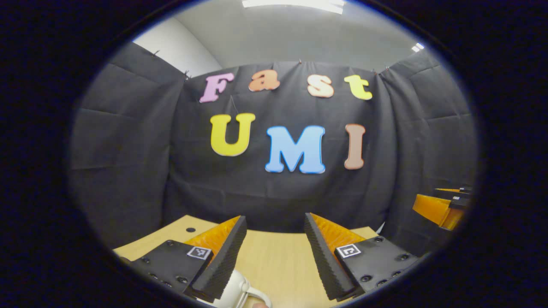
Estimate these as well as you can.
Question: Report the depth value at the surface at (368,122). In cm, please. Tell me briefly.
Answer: The surface at (368,122) has a depth from the camera of 83.3 centimeters.

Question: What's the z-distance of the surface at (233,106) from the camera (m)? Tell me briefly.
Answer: Measured from the camera, the surface at (233,106) is 0.967 meters away.

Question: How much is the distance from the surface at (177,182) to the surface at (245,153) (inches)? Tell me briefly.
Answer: Measured point to point, the surface at (177,182) and the surface at (245,153) are 30.3 inches apart.

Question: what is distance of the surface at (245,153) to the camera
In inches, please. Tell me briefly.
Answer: From the viewpoint of this photo, the surface at (245,153) is 37.1 inches away.

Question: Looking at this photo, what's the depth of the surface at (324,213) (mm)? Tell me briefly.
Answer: From the viewpoint of this photo, the surface at (324,213) is 859 millimeters away.

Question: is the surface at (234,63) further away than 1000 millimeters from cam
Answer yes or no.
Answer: Yes.

